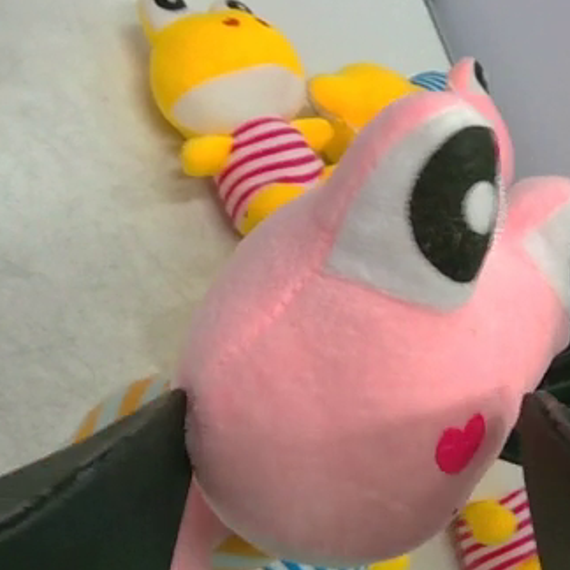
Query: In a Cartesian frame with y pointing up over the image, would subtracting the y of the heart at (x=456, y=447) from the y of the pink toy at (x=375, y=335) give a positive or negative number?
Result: positive
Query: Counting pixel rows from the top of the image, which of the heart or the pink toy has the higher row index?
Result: the heart
